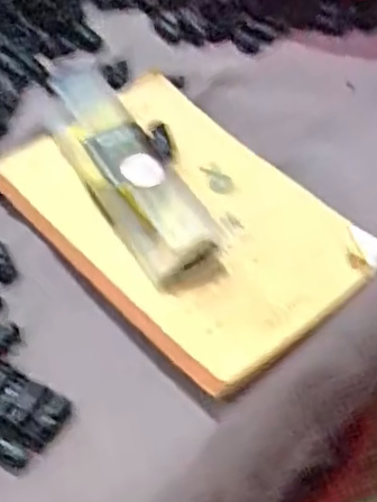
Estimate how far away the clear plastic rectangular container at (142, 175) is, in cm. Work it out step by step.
Edge pixels: (48, 64), (195, 264)
Actual size ≈ 15.1 cm
Apparent size = √((195 - 48)² + (264 - 64)²) = 248 px
Focal length ≈ 690 px
Distance = focal length × actual size / apparent size = 690 × 15.1 / 248 = 42.0 cm
